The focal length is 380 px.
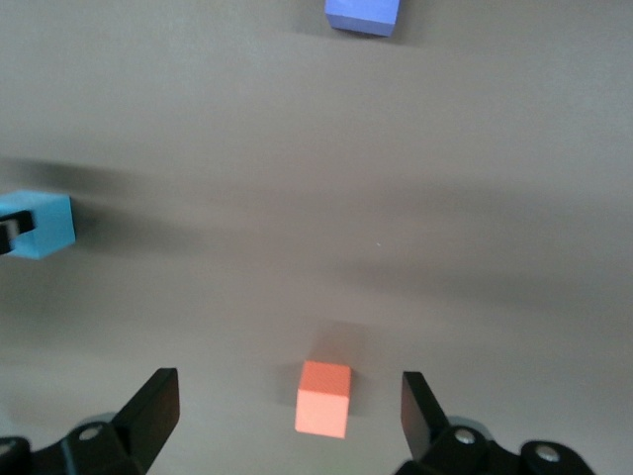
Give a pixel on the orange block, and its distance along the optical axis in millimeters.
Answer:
(325, 398), 457 millimeters

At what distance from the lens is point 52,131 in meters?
0.437

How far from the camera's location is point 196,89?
406 mm

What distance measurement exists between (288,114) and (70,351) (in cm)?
45.7

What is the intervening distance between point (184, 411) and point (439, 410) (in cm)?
53.7

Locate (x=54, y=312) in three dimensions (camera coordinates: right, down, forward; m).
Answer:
(-0.363, 0.101, 0.521)

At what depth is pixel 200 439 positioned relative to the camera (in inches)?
22.68

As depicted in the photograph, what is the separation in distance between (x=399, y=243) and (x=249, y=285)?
0.623 ft

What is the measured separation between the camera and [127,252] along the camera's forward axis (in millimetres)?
481

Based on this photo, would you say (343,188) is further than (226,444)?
No

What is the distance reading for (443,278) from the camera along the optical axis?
45.1 cm

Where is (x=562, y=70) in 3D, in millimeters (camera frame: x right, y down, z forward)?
(236, -163, 368)

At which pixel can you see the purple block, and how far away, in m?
(364, 15), 0.318 m

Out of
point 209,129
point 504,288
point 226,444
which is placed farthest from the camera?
point 226,444

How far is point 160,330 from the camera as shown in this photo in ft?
1.688

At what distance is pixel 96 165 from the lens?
0.446 metres

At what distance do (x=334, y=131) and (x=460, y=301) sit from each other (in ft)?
0.817

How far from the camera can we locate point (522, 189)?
409 millimetres

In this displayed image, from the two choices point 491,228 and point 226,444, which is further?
point 226,444

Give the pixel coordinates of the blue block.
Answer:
[45, 226]
